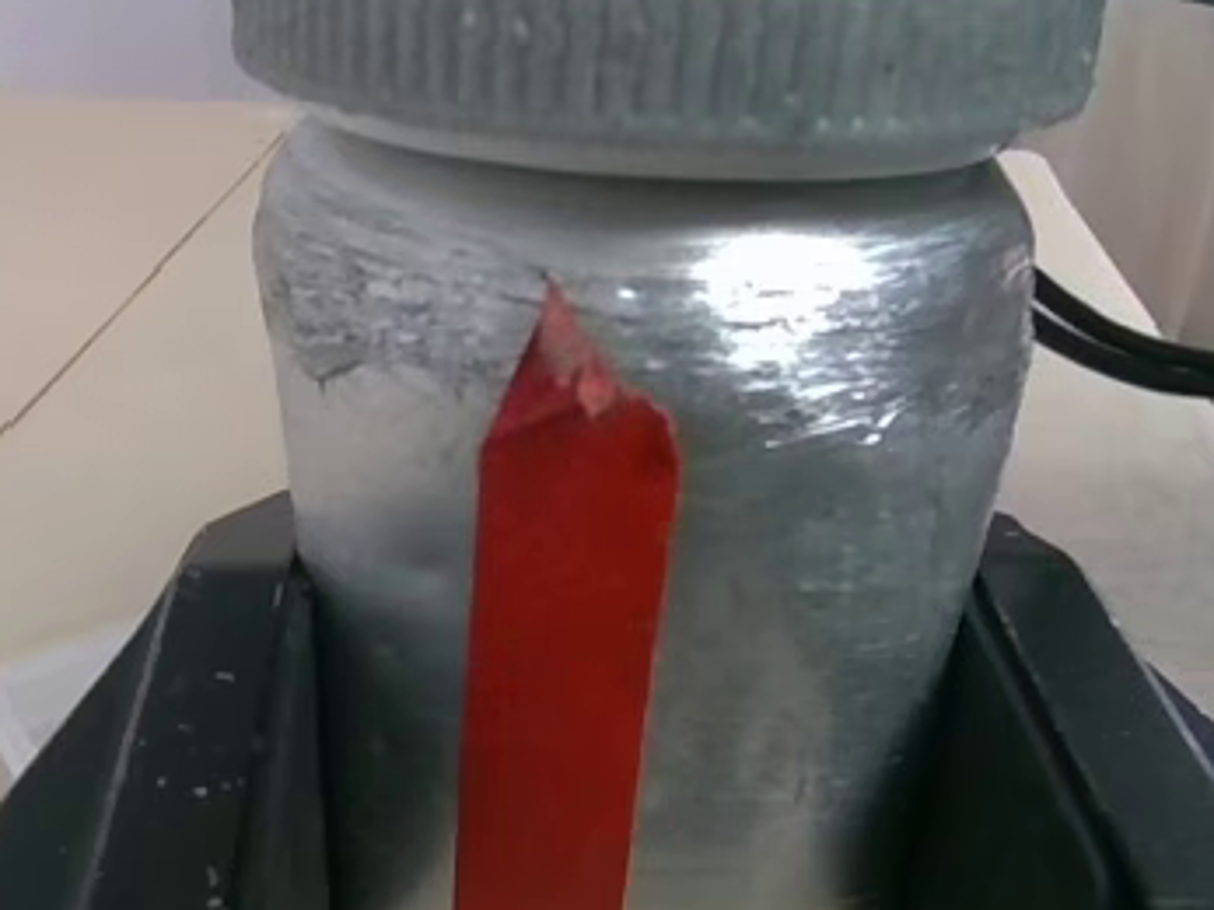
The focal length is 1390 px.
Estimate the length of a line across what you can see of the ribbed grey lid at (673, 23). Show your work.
True size ≈ 4.0 cm
Endpoints: (234, 18), (1095, 29)
Apparent size = √((1095 - 234)² + (29 - 18)²) = 861 px
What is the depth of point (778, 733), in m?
0.069
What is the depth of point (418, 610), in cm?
7.1
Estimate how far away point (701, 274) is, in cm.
6.1
